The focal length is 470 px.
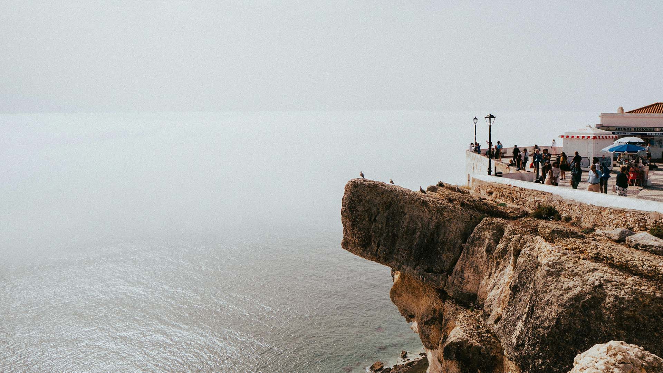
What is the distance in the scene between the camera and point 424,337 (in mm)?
14508

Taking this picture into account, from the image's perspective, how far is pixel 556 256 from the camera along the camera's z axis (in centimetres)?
952

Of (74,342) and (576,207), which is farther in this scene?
(74,342)

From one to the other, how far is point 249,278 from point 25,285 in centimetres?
1730

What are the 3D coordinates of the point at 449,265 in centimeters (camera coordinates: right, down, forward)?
(333, 221, 1320)

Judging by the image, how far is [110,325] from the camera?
29.0m

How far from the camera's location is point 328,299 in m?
31.4

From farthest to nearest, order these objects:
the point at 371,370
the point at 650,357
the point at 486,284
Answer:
the point at 371,370 → the point at 486,284 → the point at 650,357

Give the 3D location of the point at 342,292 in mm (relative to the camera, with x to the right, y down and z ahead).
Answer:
(754, 7337, 32531)

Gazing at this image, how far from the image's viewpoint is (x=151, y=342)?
1049 inches

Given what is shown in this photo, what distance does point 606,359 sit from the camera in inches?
250

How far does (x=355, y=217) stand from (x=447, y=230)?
9.09 ft

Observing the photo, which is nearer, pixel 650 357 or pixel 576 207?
pixel 650 357

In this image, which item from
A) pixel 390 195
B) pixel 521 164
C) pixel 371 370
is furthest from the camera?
pixel 521 164

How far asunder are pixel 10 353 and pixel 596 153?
34.9m

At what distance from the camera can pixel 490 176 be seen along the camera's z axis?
1758 cm

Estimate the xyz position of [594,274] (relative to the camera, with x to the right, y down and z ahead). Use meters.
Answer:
(4.89, 1.63, 8.73)

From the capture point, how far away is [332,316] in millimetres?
28688

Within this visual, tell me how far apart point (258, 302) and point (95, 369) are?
34.6 feet

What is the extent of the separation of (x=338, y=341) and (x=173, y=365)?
28.2 feet

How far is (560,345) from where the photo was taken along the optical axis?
28.6 feet

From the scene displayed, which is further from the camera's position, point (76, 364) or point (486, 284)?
point (76, 364)

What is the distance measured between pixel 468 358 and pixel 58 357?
23.7m
